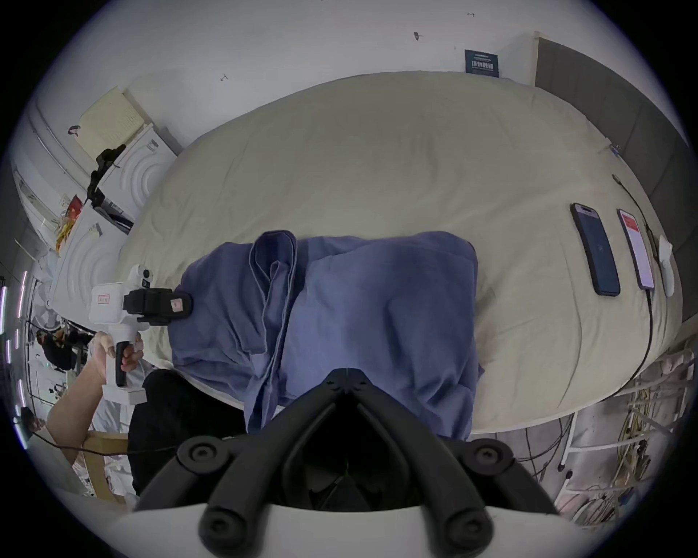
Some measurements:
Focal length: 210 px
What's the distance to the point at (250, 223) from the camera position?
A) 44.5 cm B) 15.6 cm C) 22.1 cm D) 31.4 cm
D

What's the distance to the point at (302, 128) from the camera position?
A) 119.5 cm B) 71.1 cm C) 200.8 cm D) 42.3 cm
D

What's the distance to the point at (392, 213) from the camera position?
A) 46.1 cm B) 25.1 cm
B

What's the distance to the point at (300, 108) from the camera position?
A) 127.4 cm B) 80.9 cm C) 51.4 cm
C

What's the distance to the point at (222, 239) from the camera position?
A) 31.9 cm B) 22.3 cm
A

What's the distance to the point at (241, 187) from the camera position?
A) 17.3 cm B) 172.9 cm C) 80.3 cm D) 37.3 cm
D

